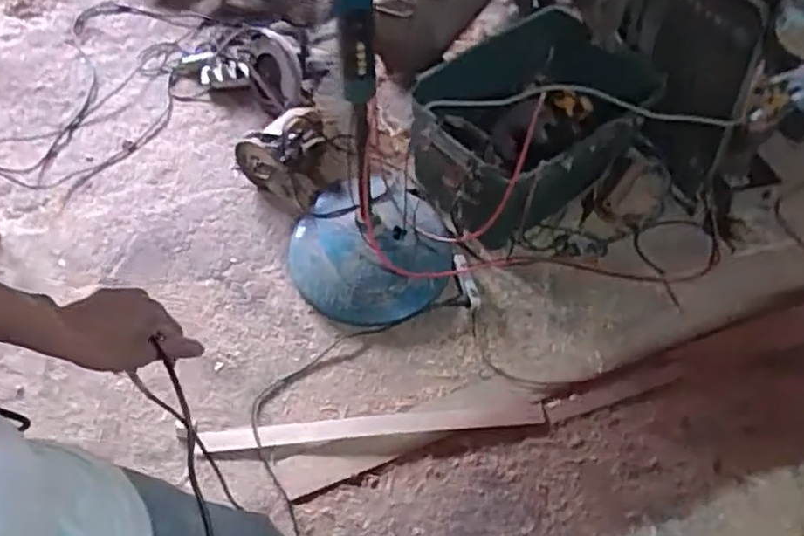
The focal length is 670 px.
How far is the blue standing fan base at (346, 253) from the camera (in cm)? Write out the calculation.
Opposite edges: (287, 253), (453, 253)
True size ~ 40.4 cm
Size in the image = 453 - 287 = 166 px
Depth = focal length * true size / size in the image = 670 * 40.4 / 166 = 163.1 cm
